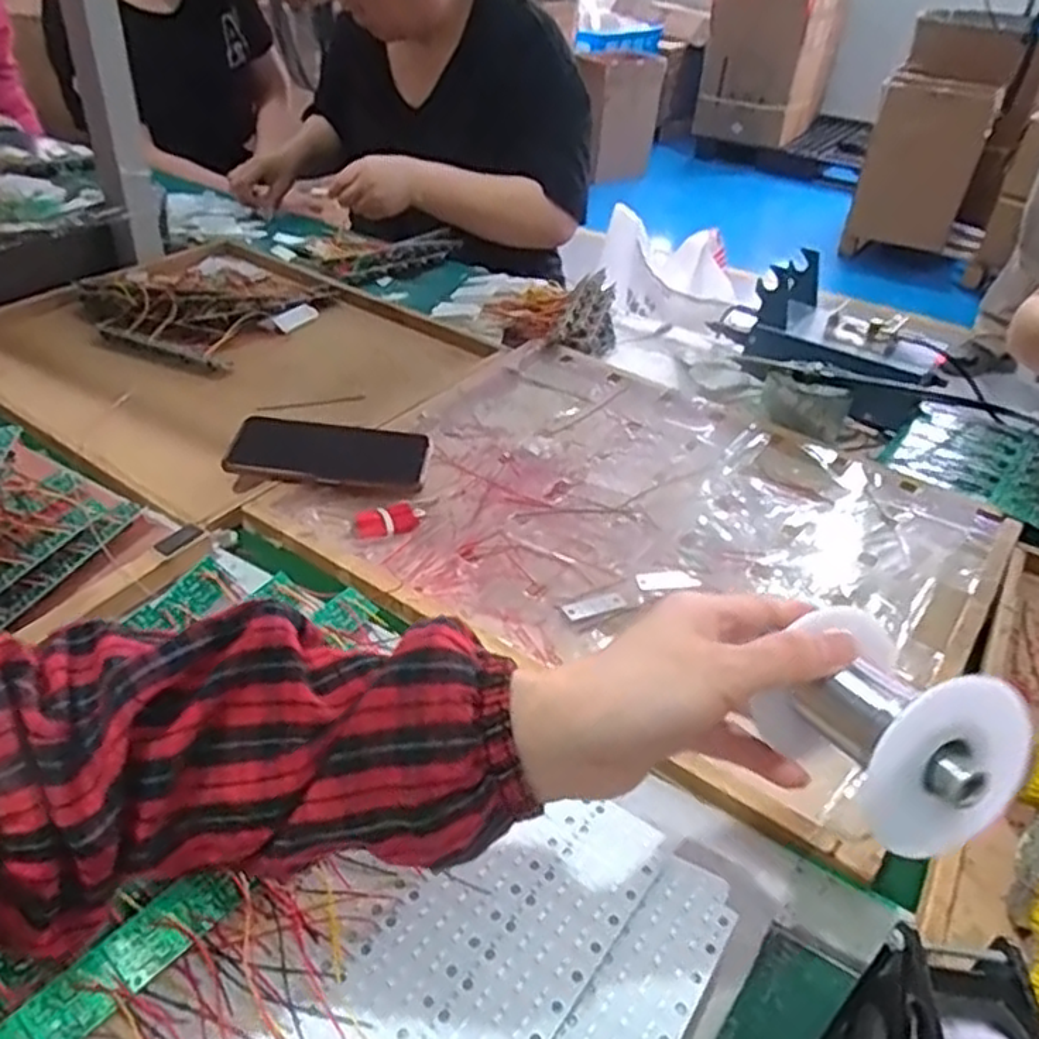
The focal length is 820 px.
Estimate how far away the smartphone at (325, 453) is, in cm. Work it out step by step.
Opposite edges: (230, 443), (424, 465)
Real size parallel to the image plane ~ 17.0 cm
Size in pixels = sqrt((424 - 230)**2 + (465 - 443)**2) = 195 px
Depth = focal length * real size / size in pixels = 820 * 17.0 / 195 = 71.5 cm
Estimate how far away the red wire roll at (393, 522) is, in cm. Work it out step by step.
Opposite edges: (353, 530), (425, 512)
Real size parallel to the image plane ~ 5.9 cm
Size in pixels = sqrt((425 - 353)**2 + (530 - 512)**2) = 74 px
Depth = focal length * real size / size in pixels = 820 * 5.9 / 74 = 65.4 cm
